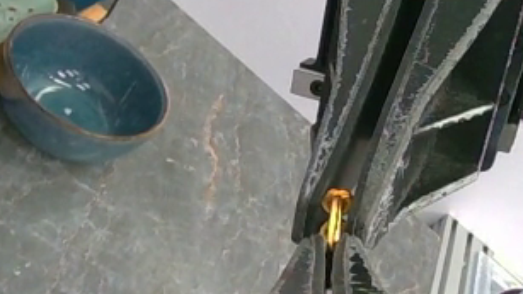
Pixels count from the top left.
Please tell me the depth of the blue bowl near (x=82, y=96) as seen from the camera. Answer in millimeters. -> Close to 604 mm.
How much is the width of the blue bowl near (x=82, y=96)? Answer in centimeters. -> Around 13.7 cm, I'd say.
